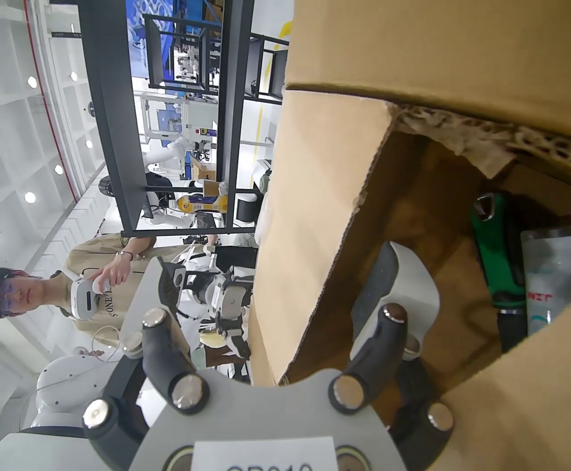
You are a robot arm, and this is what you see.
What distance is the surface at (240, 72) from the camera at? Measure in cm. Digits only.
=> 51.3
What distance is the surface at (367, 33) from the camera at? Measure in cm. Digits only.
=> 8.0
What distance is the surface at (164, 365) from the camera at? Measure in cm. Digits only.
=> 6.3
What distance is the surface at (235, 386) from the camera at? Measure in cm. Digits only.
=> 6.2
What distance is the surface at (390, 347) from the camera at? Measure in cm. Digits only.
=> 6.3
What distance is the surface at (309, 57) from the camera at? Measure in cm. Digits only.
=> 12.1
